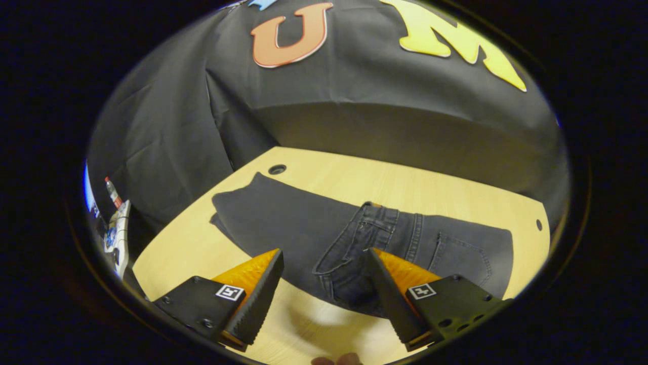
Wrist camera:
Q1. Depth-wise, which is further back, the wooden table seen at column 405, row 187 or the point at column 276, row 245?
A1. wooden table seen at column 405, row 187

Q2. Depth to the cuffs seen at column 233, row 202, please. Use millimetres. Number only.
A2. 324

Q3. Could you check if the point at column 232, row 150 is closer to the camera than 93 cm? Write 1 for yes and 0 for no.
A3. 1

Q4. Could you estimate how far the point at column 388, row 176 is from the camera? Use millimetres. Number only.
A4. 372

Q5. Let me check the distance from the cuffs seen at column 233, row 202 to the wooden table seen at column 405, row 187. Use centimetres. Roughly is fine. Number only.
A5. 39

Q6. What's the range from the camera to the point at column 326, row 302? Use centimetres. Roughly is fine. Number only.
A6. 15

